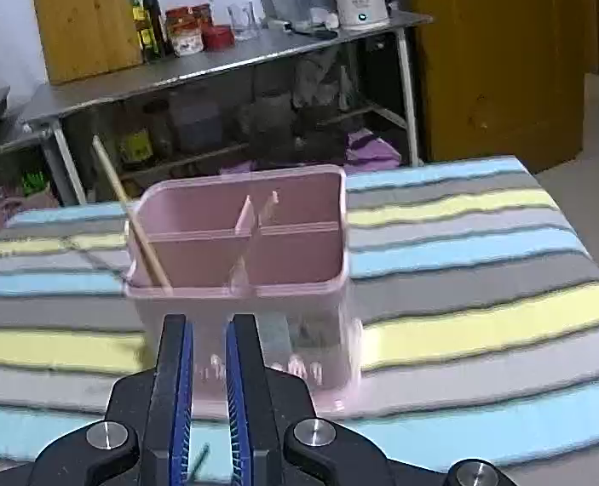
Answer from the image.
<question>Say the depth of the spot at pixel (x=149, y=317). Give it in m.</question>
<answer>0.34</answer>
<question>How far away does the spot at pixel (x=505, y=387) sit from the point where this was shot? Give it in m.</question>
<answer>0.34</answer>
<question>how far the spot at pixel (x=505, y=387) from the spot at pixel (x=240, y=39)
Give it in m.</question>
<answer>1.48</answer>
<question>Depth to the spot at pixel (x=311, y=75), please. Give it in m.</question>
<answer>1.64</answer>
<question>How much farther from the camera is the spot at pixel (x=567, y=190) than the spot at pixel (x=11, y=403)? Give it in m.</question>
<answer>1.47</answer>
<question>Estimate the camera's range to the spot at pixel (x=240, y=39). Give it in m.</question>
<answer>1.57</answer>
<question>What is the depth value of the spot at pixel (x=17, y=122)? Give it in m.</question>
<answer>1.27</answer>
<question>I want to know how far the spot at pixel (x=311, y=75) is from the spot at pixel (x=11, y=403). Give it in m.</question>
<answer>1.45</answer>
